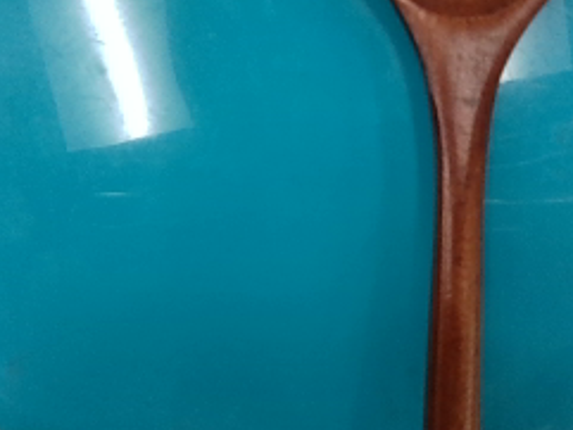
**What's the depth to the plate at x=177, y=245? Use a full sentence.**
The plate at x=177, y=245 is at a depth of 5.2in.

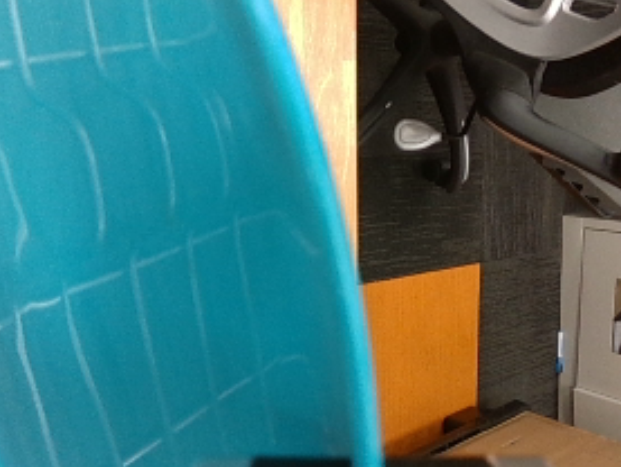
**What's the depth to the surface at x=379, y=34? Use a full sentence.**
The surface at x=379, y=34 is at a depth of 50.8in.

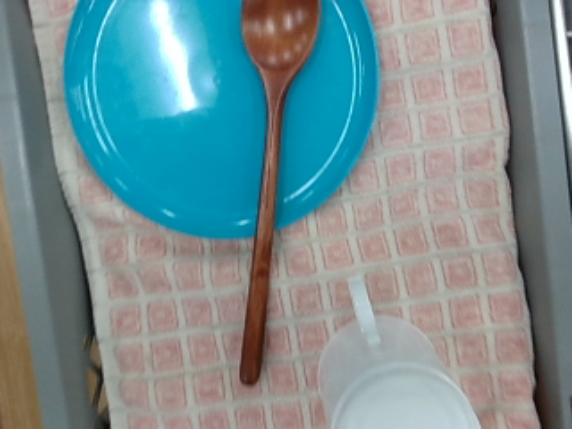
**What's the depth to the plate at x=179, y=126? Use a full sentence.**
The plate at x=179, y=126 is at a depth of 12.4in.

